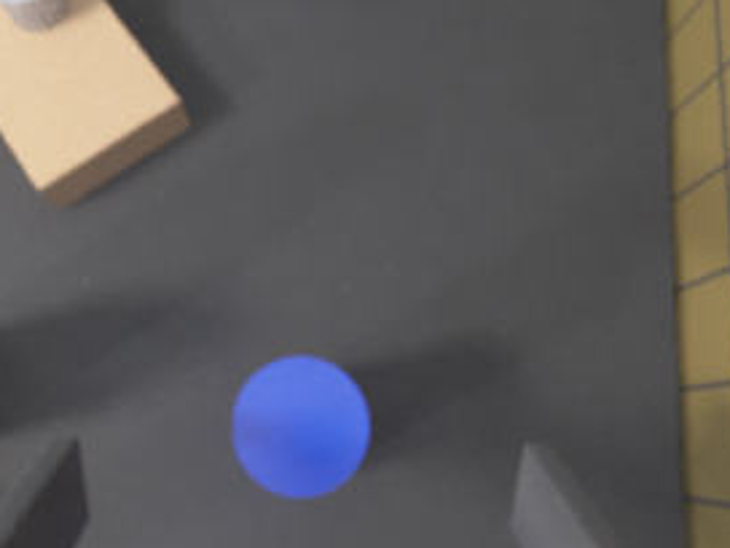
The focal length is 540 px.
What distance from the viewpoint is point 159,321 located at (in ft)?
0.681

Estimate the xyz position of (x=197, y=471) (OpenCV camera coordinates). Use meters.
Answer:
(-0.064, 0.074, 0.192)

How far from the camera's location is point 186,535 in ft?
0.609

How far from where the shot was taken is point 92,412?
19.5 cm

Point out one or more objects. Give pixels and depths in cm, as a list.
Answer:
- box (49, 79): 21.3 cm
- gear (33, 1): 20.6 cm
- cylinder (301, 428): 14.6 cm

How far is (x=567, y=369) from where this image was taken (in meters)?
0.217

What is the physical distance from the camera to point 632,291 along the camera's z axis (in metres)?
0.228

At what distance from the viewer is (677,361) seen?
22.3cm

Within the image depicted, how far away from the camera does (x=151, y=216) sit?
8.67 inches

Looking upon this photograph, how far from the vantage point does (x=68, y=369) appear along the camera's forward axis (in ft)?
0.651

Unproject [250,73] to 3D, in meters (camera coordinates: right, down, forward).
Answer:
(-0.053, -0.090, 0.244)
